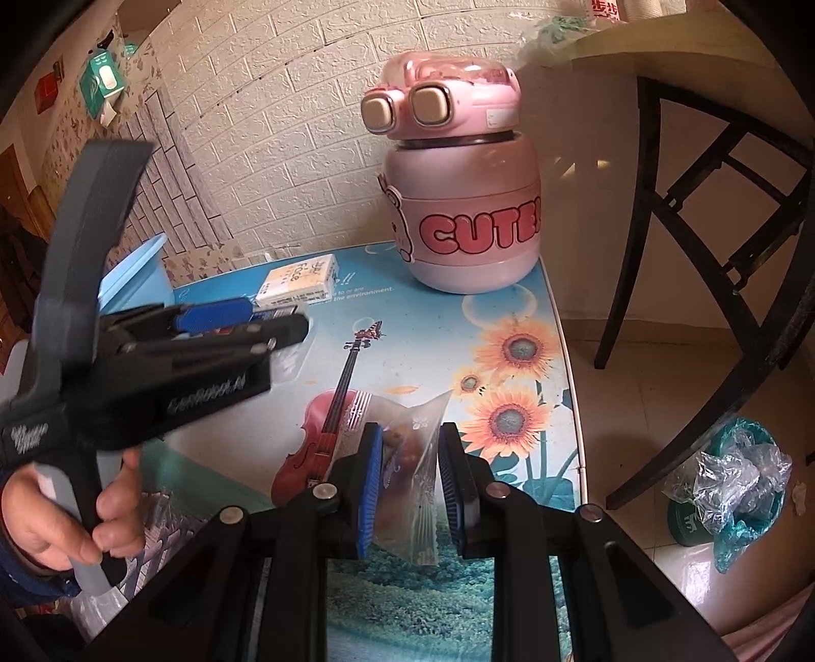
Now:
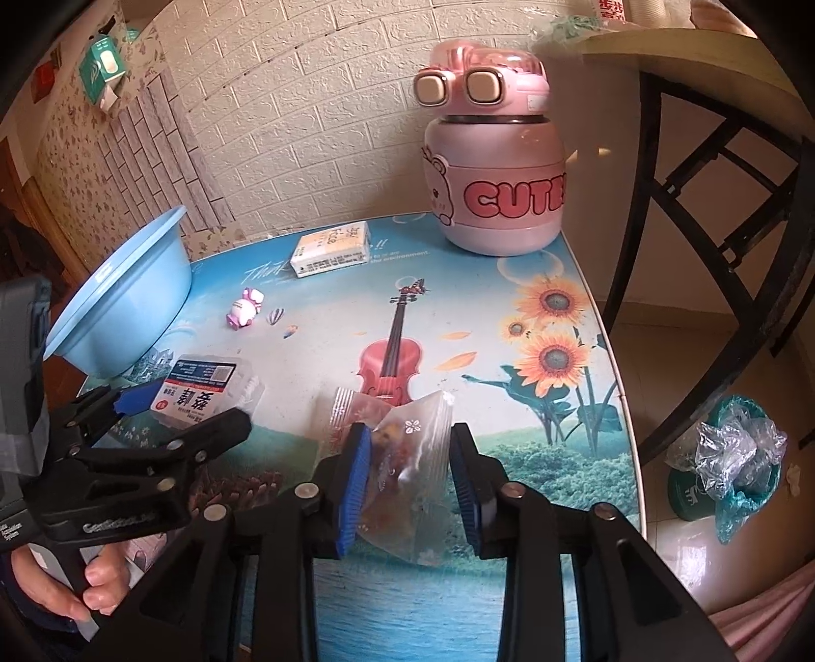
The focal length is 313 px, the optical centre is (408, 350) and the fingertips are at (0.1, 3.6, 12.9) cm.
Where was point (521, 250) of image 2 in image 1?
[492, 286]
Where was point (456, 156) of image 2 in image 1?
[408, 187]
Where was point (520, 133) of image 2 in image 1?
[484, 154]
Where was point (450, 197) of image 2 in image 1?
[406, 232]
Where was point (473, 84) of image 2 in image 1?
[418, 104]
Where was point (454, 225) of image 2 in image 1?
[414, 262]
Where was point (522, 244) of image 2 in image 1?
[493, 279]
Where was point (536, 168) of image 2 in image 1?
[500, 195]
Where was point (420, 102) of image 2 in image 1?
[369, 128]
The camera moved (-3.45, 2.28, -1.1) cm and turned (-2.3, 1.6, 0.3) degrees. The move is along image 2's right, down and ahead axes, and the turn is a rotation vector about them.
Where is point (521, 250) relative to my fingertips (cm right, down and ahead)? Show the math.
In image 1: (492, 286)
Lens distortion: too large to triangulate
Depth by eye ≈ 20.5 cm
Right of the camera ≈ 8.1 cm
Down from the camera ≈ -7.1 cm
Offset = (right, down, depth) - fingertips = (8.1, -7.1, 20.5) - (0.1, 3.6, 12.9) = (8.0, -10.7, 7.6) cm
Would closing now pinch that exact spot? no
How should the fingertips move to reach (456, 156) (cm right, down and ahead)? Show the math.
In image 1: (408, 187)
Lens distortion: too large to triangulate
Depth by eye ≈ 16.7 cm
Right of the camera ≈ 3.0 cm
Down from the camera ≈ -12.2 cm
Offset = (right, down, depth) - fingertips = (3.0, -12.2, 16.7) - (0.1, 3.6, 12.9) = (2.9, -15.8, 3.8) cm
Would closing now pinch that exact spot? no
